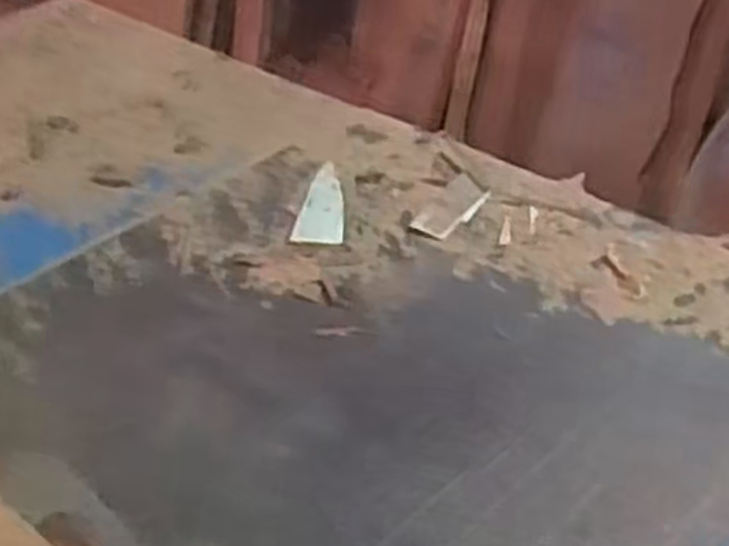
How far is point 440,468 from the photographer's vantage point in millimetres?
617

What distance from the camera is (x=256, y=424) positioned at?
661 millimetres

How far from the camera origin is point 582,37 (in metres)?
2.104

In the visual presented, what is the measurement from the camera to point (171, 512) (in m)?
0.603

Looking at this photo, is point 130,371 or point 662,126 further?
point 662,126

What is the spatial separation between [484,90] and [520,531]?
1.781m

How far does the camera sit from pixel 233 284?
795 mm

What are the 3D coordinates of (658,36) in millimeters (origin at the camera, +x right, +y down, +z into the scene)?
(577, -460, 2002)

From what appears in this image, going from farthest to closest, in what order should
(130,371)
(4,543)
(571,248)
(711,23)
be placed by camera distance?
(711,23) → (571,248) → (130,371) → (4,543)

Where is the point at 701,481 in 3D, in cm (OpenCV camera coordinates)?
(20.8, 12.9, 60.2)

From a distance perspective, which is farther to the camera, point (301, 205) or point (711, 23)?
point (711, 23)

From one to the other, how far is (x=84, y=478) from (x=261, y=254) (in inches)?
10.46

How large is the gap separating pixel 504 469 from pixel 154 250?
371 millimetres

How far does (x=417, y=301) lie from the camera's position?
2.491 ft

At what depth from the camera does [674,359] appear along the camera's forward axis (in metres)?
0.695

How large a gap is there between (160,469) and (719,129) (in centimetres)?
177.7

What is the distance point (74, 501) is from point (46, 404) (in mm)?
103

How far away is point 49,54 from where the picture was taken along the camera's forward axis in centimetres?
113.3

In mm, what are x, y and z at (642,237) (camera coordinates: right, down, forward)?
(227, -28, 815)

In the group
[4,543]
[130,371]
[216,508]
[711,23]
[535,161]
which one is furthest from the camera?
[535,161]

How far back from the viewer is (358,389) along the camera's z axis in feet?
2.225

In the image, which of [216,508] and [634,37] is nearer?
[216,508]

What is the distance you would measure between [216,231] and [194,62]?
350 mm
